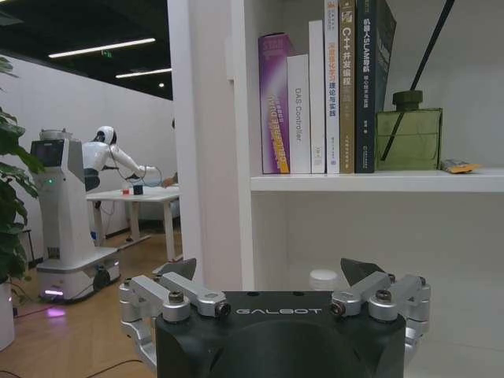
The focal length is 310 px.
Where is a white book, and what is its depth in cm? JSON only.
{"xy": [298, 84], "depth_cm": 44.4}
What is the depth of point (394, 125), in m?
0.460
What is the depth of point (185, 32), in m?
0.679
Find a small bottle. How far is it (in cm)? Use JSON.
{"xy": [412, 149], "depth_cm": 45.8}
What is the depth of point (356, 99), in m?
0.419
